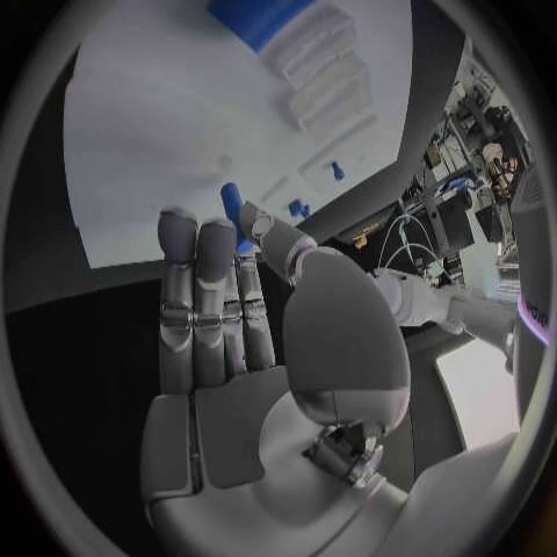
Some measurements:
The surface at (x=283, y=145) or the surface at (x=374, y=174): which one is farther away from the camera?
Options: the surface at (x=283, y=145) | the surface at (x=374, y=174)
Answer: the surface at (x=374, y=174)
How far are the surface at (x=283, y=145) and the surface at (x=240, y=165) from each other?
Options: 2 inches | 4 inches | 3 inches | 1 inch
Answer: 2 inches
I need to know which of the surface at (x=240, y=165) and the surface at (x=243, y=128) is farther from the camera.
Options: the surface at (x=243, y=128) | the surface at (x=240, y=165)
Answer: the surface at (x=240, y=165)
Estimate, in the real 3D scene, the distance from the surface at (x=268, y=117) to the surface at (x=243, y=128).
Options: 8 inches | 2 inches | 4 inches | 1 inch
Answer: 1 inch
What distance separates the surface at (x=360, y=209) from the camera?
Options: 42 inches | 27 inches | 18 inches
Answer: 18 inches
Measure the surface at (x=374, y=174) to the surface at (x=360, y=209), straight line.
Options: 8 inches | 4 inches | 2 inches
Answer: 8 inches
